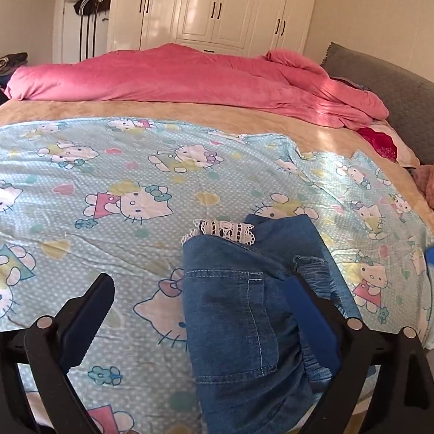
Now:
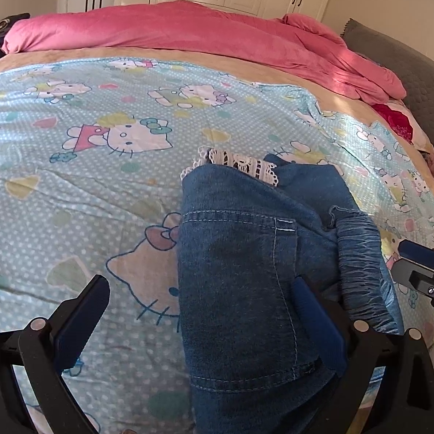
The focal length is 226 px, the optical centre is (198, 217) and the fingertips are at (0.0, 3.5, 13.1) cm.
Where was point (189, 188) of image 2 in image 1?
[188, 253]
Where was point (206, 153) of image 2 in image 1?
[199, 224]
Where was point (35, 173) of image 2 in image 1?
[65, 237]
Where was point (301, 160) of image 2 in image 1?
[279, 212]
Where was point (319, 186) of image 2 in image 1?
[291, 235]
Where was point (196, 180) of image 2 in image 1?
[192, 248]
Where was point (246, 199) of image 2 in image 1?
[228, 260]
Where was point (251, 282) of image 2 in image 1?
[230, 316]
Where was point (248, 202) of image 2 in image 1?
[229, 262]
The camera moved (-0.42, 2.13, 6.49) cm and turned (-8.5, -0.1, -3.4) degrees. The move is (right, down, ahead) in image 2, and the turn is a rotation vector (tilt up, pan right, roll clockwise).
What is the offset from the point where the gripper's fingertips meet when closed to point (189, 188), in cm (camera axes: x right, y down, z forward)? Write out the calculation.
Same point in image 1: (188, 253)
Lens distortion: small
With the camera's turn undone = (188, 253) rotated by (8.5, 0.1, 3.4) degrees = (187, 219)
Parallax in y = 219 - 188 = 31 px
Pixels from centre = 219 - 217 = 2 px
Depth = (focal length · move down - pixels from centre · move ahead) / parallax = (226 · 2.13 - 2 · 6.49) / 31 = (481.38 - 12.98) / 31 = 468.4 / 31 = 15.1 cm
Right of the camera = (x - centre x) · depth / focal length = (189 - 198) · 15.1 / 226 = -0.6 cm
Down from the camera = (y - centre y) · depth / focal length = (188 - 217) · 15.1 / 226 = -1.9 cm
Offset = (right, down, depth) - fingertips = (-0.6, -1.9, 15.1) - (0.0, 3.5, 13.1) = (-0.6, -5.4, 2.0) cm
Is that point where the fingertips would close? no
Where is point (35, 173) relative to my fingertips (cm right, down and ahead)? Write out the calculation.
Same point in image 1: (65, 237)
Lens distortion: too large to triangulate
Estimated depth ≈ 16.7 cm
Right of the camera ≈ -15.2 cm
Down from the camera ≈ -4.1 cm
Offset = (right, down, depth) - fingertips = (-15.2, -4.1, 16.7) - (0.0, 3.5, 13.1) = (-15.2, -7.6, 3.6) cm
Is that point where the fingertips would close? no
